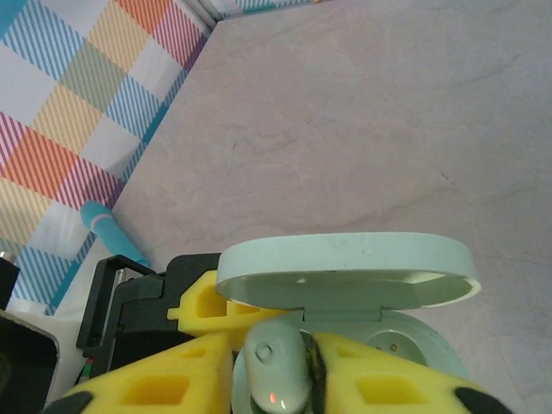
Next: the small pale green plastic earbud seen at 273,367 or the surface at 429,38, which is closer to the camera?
the small pale green plastic earbud seen at 273,367
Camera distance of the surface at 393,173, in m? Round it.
0.38m
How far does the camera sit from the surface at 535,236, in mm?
289mm
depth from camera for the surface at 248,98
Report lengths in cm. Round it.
57cm
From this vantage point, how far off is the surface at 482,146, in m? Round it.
0.34m
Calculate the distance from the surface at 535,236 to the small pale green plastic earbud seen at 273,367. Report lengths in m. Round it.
0.29m
